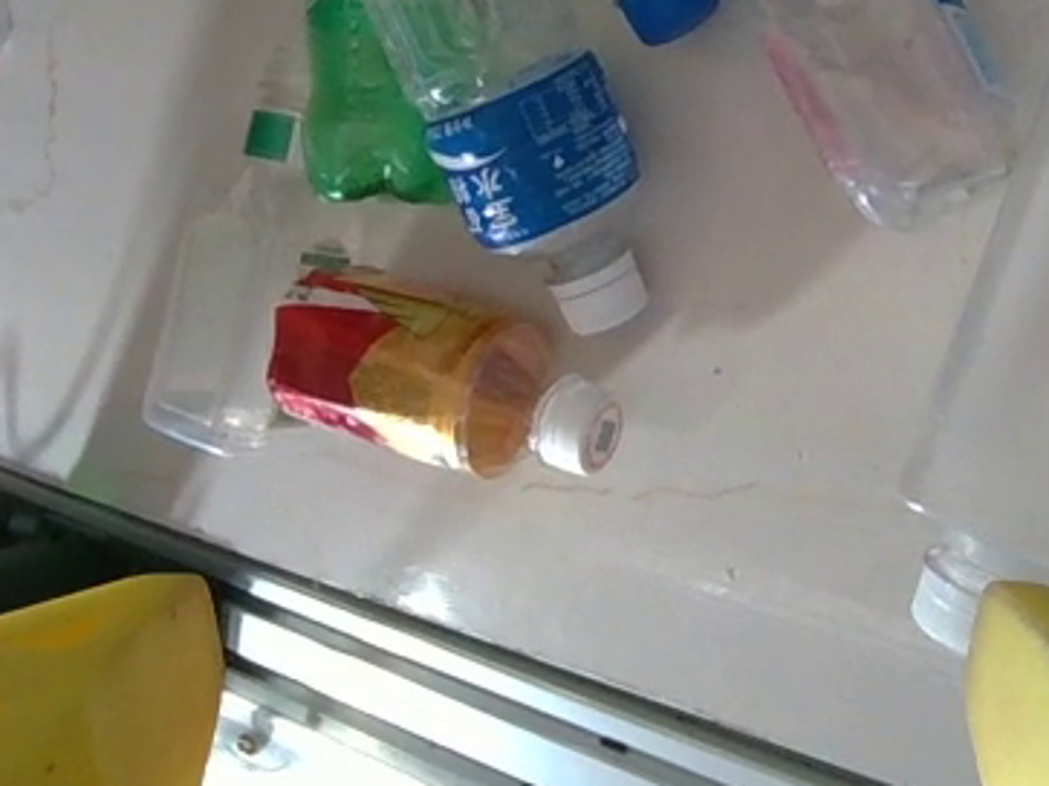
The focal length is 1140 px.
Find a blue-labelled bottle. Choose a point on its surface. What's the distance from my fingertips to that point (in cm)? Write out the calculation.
Where the fingertips would meet: pixel (594, 634), depth ≈ 9.4 cm
Blue-labelled bottle: pixel (498, 67), depth ≈ 35.8 cm
Ahead = object depth - fingertip depth = 35.8 - 9.4 = 26.4 cm
Right of the fingertips ≈ -2.6 cm
Down from the fingertips ≈ -8.4 cm
Total distance = √(ahead² + right² + down²) = √(26.4² + (-2.6)² + (-8.4)²) = 27.8 cm
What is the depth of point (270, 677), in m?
0.509
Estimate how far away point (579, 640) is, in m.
0.424
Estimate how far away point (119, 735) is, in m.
0.076
